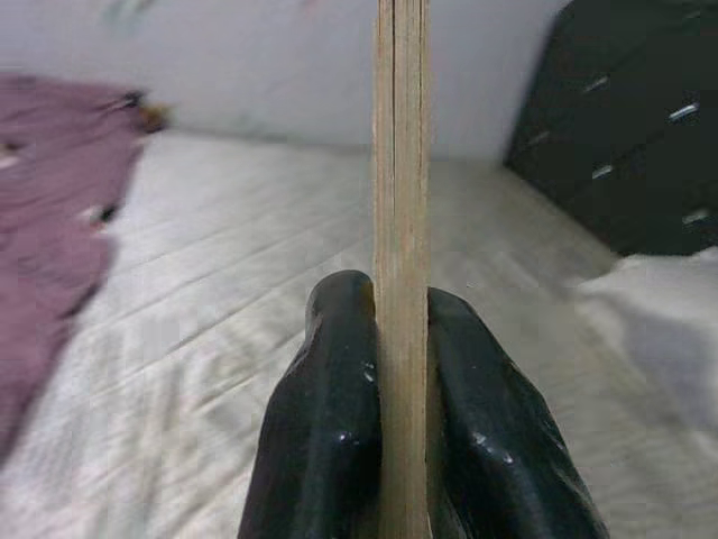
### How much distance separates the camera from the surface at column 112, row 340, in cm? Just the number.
60.0

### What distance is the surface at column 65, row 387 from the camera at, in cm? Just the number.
52.7

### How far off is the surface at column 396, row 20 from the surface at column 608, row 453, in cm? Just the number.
67.6

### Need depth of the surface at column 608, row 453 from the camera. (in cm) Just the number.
60.3

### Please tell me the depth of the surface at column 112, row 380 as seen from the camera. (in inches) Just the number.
21.6

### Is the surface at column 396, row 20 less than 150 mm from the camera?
Yes.

